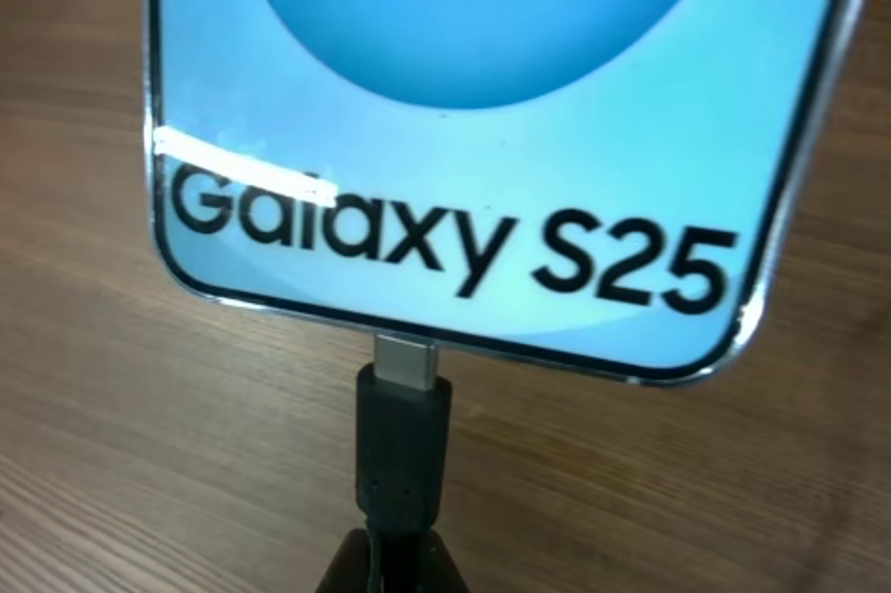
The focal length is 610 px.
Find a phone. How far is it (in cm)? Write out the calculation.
Position in the image: (472, 174)
Endpoints: (150, 192), (796, 192)
Apparent span = 796 - 150 = 646 px
True span ≈ 6.8 cm
Depth = focal length * true span / apparent span = 610 * 6.8 / 646 = 6.4 cm
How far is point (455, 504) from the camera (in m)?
0.319
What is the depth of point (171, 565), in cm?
34.6
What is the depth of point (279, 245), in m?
0.070
